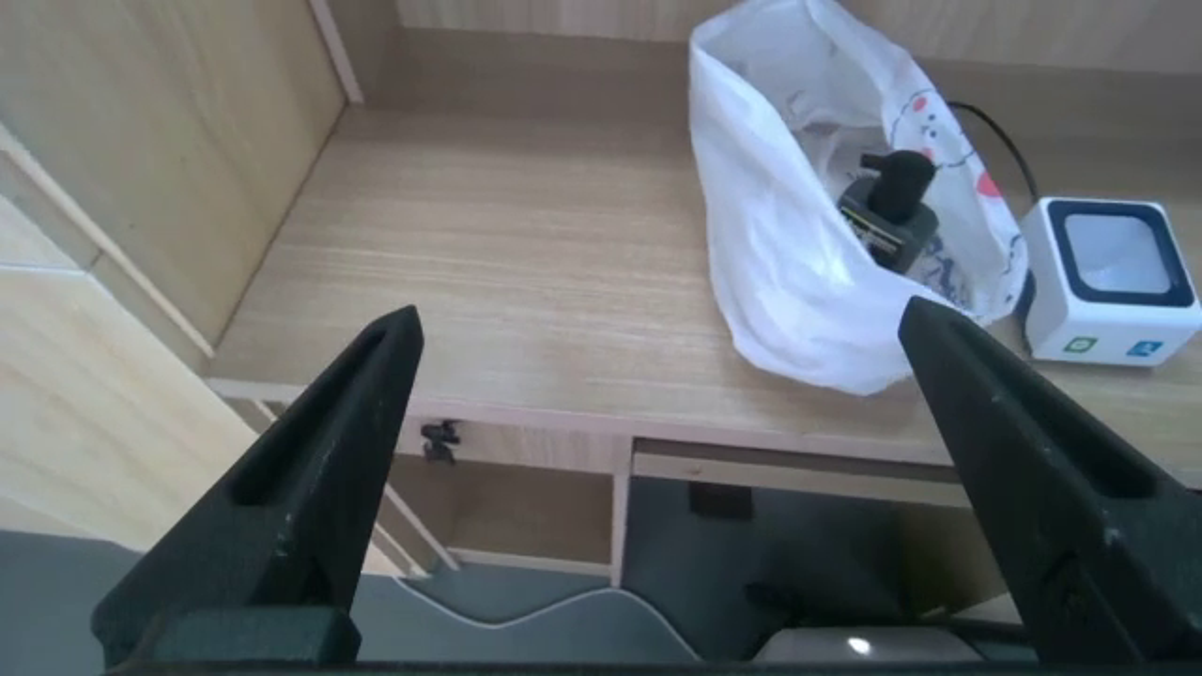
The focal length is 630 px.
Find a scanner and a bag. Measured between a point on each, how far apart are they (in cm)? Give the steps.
Scanner: at (1118, 278), depth ~ 43.4 cm
Bag: at (808, 245), depth ~ 38.4 cm
Offset in the image plane ~ 23.7 cm
Depth offset = 43.4 - 38.4 = 5.0 cm
Distance = sqrt(offset in the image plane**2 + depth offset**2) = sqrt(23.7**2 + 5.0**2) = 24.2 cm
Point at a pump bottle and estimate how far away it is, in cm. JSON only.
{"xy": [893, 203], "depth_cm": 40.2}
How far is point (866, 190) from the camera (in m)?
0.421
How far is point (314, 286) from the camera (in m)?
0.499
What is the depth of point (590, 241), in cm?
52.8
